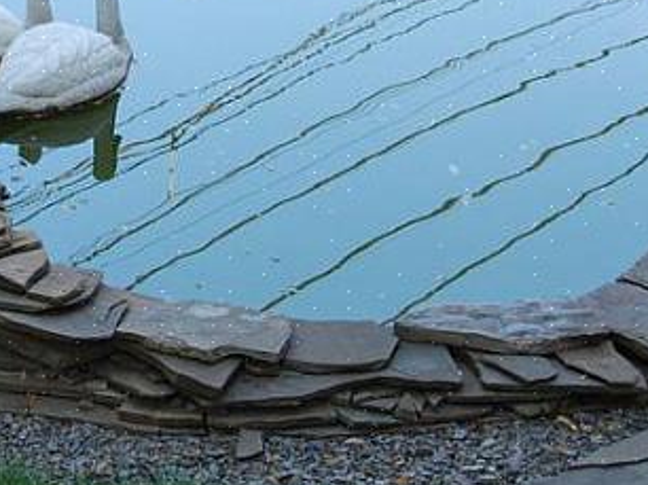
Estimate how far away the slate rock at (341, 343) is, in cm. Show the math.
Endpoints: (288, 346), (396, 346)
Physical span ≈ 24.4 cm
Apparent span = 396 − 288 = 108 px
Focal length ≈ 1820 px
Distance from the camera = focal length × physical span ÷ apparent span = 1820 × 24.4 ÷ 108 = 411.2 cm
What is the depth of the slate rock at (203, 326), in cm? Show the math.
Endpoints: (121, 319), (287, 344)
Physical span ≈ 37.7 cm
Apparent span = √((287 − 121)² + (344 − 319)²) = 168 px
Distance from the camera = focal length × physical span ÷ apparent span = 1820 × 37.7 ÷ 168 = 408.4 cm
